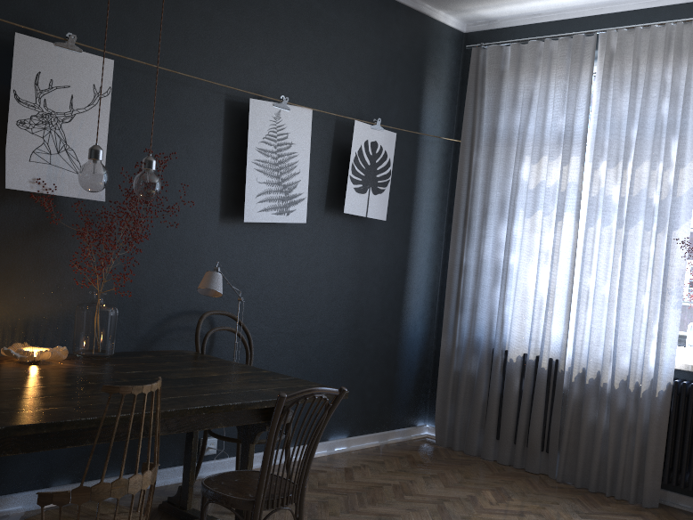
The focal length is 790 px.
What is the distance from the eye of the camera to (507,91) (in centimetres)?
525

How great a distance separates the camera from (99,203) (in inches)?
147

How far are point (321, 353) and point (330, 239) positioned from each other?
0.71m

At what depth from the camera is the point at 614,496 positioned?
15.2 feet

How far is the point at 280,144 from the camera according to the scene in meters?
4.40

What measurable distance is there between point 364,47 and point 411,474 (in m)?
2.65

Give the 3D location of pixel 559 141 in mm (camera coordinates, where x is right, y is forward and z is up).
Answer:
(1355, 5011, 755)

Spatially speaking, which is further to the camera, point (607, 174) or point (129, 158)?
point (607, 174)

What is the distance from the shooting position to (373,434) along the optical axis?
5.32m

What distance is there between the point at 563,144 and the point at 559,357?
1.33 metres

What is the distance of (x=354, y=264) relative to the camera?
5.07 metres

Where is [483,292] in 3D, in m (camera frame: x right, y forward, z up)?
(0.93, 5.34, -0.22)

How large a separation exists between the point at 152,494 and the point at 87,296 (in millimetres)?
1452

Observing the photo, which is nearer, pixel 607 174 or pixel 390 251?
pixel 607 174

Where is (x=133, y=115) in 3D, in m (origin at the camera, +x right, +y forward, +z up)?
(-1.03, 3.83, 0.70)

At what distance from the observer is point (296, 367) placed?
4759 millimetres

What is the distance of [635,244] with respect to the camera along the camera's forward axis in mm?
4600

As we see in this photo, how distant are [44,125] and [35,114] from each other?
6 centimetres

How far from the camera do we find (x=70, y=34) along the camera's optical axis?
11.4 ft

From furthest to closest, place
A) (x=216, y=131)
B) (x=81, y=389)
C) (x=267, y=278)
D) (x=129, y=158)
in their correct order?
(x=267, y=278) > (x=216, y=131) > (x=129, y=158) > (x=81, y=389)

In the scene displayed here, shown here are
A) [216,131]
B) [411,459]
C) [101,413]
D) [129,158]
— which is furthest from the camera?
[411,459]

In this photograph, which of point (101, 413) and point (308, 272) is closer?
point (101, 413)

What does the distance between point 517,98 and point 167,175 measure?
2476 millimetres
